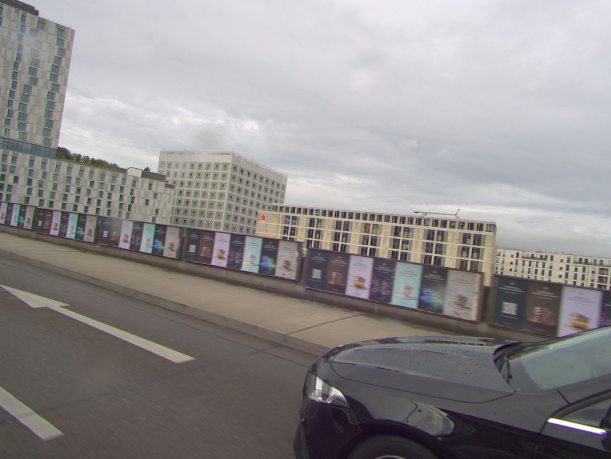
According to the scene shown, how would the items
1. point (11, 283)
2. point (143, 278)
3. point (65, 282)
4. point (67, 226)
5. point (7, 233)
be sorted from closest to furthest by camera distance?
point (11, 283), point (65, 282), point (143, 278), point (67, 226), point (7, 233)

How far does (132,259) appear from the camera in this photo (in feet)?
38.6

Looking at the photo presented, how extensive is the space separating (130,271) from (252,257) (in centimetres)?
302

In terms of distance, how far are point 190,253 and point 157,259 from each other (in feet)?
4.69

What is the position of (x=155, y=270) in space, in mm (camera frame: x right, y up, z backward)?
(-4112, -1073, -10365)

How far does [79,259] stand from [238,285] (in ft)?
15.3

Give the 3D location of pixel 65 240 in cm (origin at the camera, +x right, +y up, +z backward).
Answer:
(-857, -40, -1367)

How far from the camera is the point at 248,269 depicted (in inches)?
374

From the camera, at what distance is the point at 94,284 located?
7984 millimetres

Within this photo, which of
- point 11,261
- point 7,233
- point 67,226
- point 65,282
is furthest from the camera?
point 7,233

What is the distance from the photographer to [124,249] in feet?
39.5

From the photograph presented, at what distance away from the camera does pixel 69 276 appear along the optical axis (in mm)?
8591

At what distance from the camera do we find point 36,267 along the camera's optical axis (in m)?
9.29

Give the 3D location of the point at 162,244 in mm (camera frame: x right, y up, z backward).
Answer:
(-4227, -439, -11104)

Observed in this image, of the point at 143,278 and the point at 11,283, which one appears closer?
the point at 11,283

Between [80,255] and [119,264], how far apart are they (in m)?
1.81

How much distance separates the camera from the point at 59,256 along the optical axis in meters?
10.8

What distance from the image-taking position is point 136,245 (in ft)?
38.2

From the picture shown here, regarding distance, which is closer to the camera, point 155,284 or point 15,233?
point 155,284

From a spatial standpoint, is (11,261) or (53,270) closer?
(53,270)

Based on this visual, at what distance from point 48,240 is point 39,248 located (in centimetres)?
244

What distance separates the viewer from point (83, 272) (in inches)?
335

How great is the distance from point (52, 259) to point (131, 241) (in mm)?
2229
